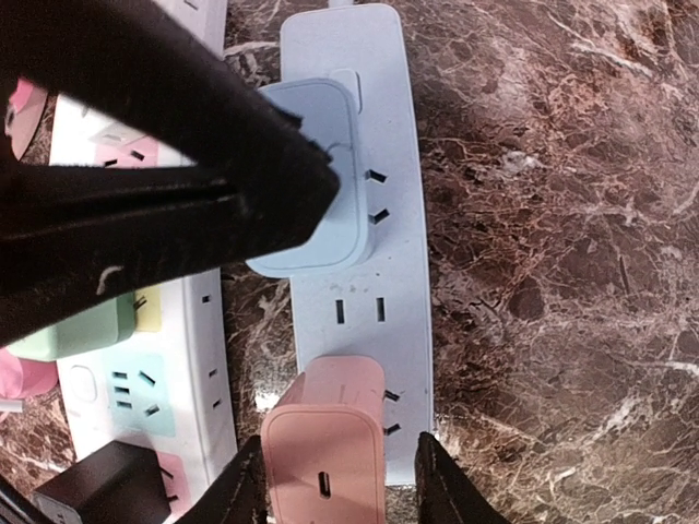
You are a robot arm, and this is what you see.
Q1. Would the gripper's straight-line trajectory pass within 16 millimeters of the blue strip? Return a boolean.
A1. false

Q2. Considering the location of the pink plug at column 324, row 436, what displacement along the camera's left/right, up/down and forward/back would the blue strip at column 377, row 311 need to reach it?
A2. 15 millimeters to the left, then 22 millimeters down, then 41 millimeters back

